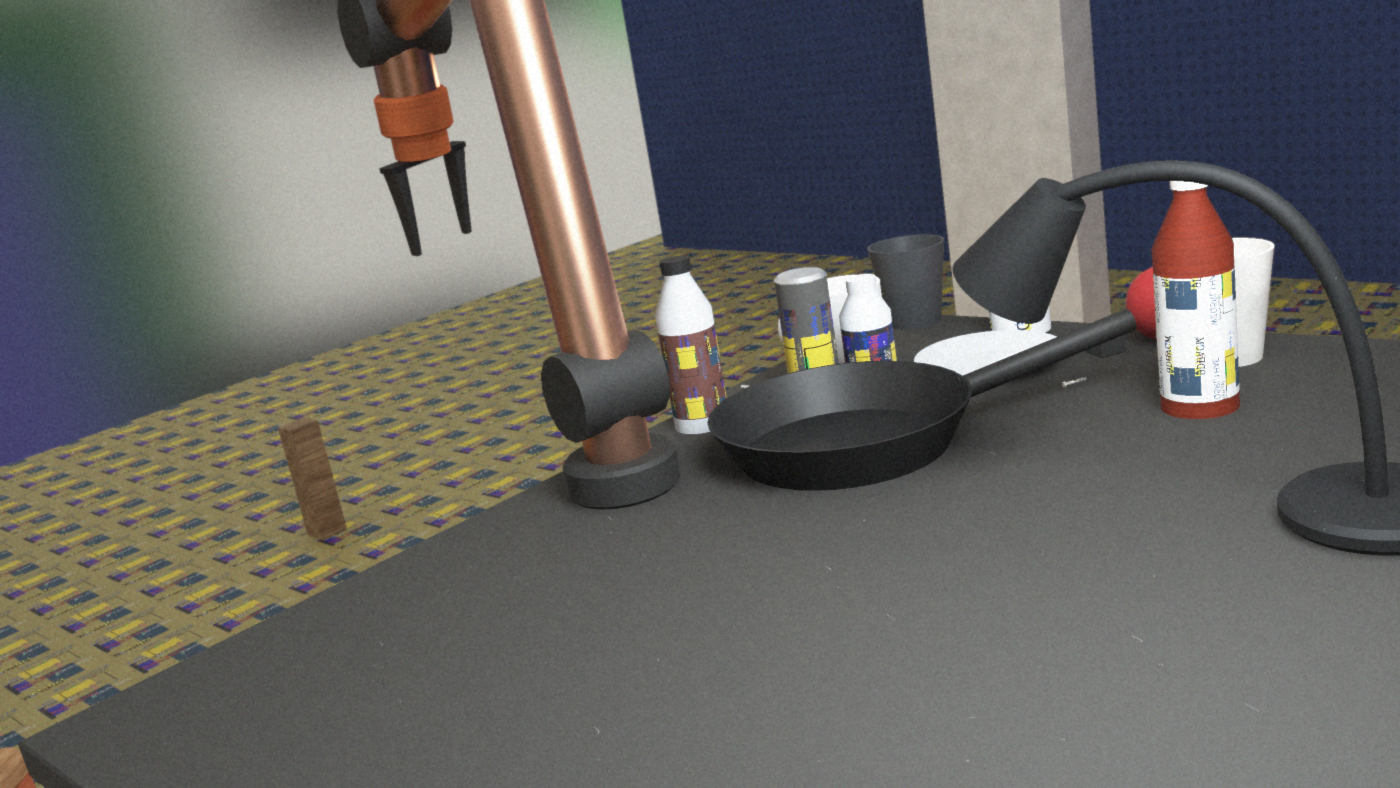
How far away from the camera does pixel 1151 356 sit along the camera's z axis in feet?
4.17

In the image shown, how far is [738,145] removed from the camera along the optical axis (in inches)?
244.74

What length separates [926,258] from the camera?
4.820 ft

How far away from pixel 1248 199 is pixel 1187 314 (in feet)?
0.77

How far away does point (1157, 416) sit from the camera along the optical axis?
43.99 inches

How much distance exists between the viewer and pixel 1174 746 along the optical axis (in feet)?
2.21

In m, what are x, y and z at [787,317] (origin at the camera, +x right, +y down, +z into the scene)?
(0.087, -0.076, 1.272)

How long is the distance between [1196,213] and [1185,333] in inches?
3.97

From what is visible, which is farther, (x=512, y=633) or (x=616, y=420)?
(x=616, y=420)

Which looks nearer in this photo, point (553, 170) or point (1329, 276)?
point (1329, 276)

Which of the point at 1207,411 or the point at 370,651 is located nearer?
the point at 370,651

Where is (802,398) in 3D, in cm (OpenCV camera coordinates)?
(10.1, 0.4, 125.7)

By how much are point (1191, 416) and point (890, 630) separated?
419 millimetres

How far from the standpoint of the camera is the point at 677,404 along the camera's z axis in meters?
1.27

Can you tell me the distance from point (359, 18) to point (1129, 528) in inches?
33.09

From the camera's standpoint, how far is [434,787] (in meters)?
0.75

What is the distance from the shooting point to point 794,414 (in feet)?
4.10
